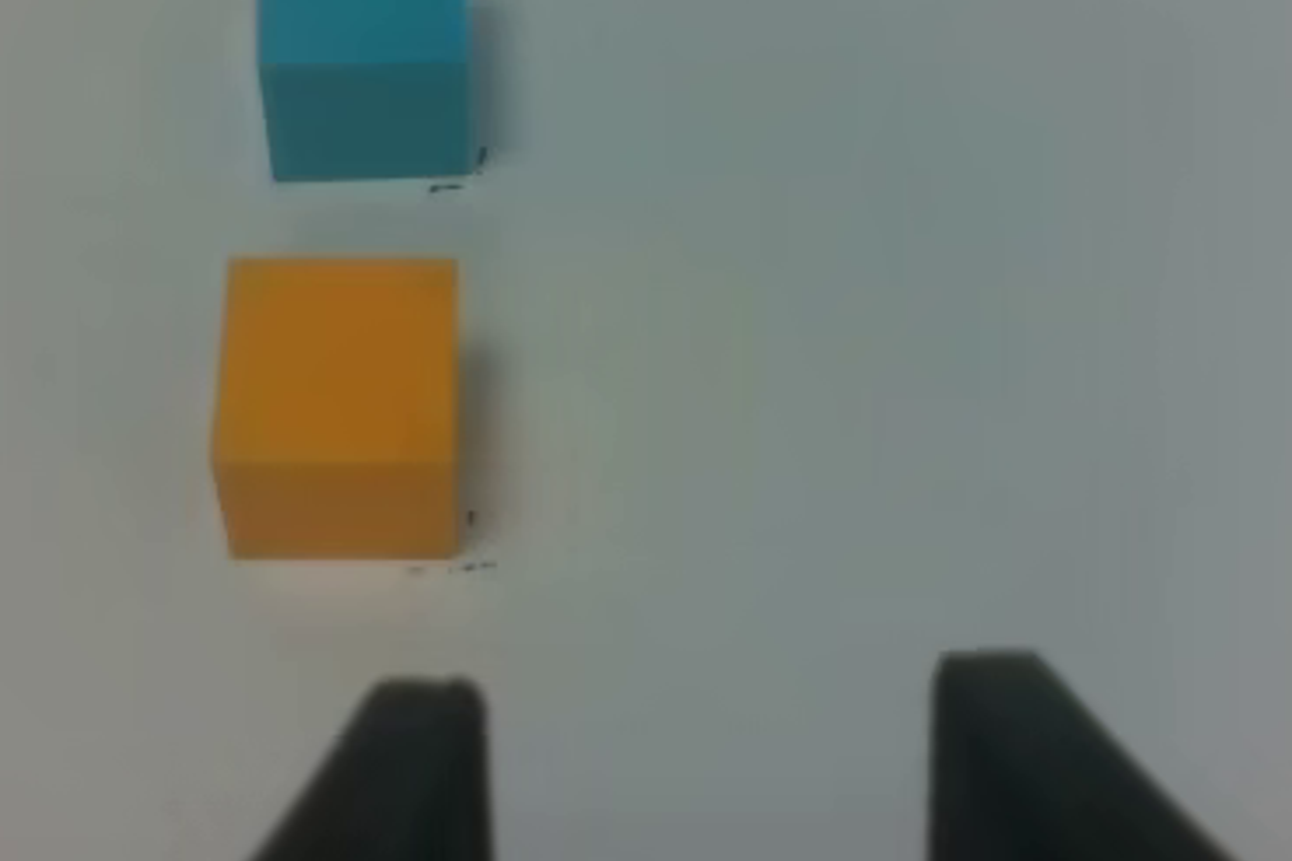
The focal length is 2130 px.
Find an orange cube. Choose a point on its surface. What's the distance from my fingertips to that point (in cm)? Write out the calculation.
Where the fingertips would meet: pixel (664, 764), depth: about 12.0 cm
Orange cube: pixel (337, 407), depth: about 36.1 cm
Ahead = object depth - fingertip depth = 36.1 - 12.0 = 24.1 cm
Right of the fingertips: about -5.0 cm
Down from the fingertips: about 0.0 cm
Distance = sqrt(ahead^2 + right^2 + down^2) = sqrt(24.1^2 + (-5.0)^2 + 0.0^2) = 24.6 cm
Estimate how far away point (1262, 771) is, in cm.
37.7
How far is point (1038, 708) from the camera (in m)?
0.110
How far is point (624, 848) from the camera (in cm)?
36.2
